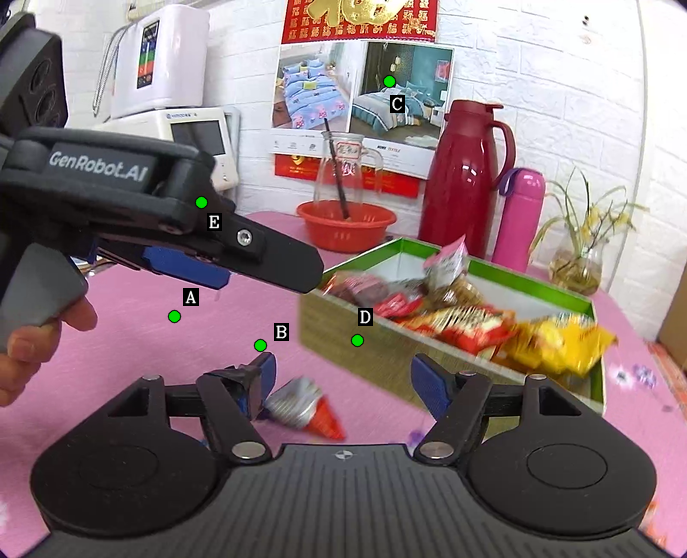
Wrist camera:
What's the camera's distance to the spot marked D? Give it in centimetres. 26.4 centimeters.
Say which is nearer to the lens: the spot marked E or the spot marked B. The spot marked E.
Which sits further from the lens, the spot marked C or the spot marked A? The spot marked C.
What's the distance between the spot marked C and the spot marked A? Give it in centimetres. 56.7 centimeters.
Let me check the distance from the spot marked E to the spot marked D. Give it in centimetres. 21.3 centimeters.
